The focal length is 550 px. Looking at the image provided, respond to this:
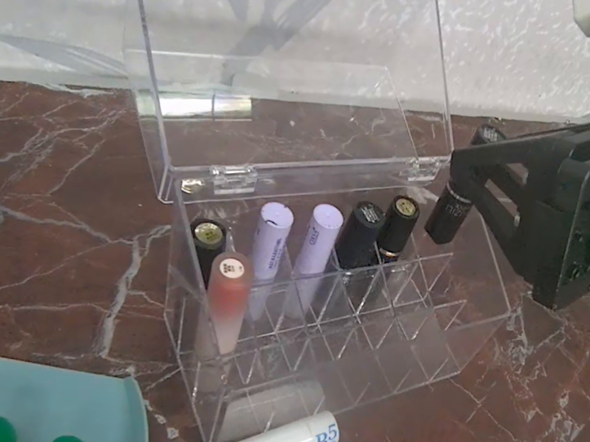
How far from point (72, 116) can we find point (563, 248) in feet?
1.118

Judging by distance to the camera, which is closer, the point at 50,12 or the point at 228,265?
the point at 228,265

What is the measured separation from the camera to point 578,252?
0.229 m

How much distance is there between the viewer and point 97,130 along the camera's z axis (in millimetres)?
425

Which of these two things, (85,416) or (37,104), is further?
(37,104)

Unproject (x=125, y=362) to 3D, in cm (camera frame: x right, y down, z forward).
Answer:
(-8.9, 7.4, 31.5)

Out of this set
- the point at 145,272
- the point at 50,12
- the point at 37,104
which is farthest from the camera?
the point at 50,12

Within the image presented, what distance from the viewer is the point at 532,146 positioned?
0.833 feet

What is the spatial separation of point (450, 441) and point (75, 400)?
0.213 metres

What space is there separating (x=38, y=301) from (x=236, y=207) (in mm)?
124

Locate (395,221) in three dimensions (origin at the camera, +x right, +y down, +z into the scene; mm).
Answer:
(62, 1, 329)

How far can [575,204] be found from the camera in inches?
8.46

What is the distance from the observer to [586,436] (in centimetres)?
34.6

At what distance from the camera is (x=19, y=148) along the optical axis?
396mm

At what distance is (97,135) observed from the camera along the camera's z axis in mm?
423

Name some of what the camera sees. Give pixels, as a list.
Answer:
- clear organizer (366, 369)

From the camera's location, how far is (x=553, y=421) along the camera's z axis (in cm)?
34.9

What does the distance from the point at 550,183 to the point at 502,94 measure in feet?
1.448
